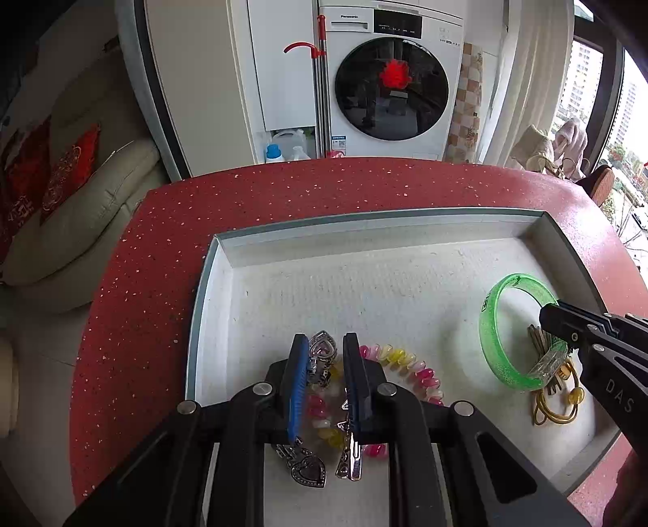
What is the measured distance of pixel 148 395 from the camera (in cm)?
12.5

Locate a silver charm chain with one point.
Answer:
(322,349)

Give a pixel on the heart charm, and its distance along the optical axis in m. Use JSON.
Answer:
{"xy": [310, 472], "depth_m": 0.095}

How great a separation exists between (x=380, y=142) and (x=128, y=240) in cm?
107.8

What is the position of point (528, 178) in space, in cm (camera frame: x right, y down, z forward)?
(30.4, -14.8, 26.3)

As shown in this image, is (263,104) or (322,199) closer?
(322,199)

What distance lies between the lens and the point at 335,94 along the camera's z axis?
2.647ft

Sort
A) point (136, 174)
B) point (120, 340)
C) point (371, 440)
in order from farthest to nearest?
point (136, 174) → point (120, 340) → point (371, 440)

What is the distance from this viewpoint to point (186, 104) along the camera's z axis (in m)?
0.551

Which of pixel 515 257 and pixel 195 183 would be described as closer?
pixel 515 257

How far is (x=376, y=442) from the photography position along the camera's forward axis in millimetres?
63

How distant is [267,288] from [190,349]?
7.1 centimetres

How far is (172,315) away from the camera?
0.161 meters

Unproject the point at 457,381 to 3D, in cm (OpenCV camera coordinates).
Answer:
(7.6, 6.0, 12.2)

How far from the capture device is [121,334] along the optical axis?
0.152 meters

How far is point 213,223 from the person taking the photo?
21.8 centimetres

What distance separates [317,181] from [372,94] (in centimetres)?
87.9

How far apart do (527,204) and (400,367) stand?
0.267 meters

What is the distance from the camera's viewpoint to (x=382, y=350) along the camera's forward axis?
133mm
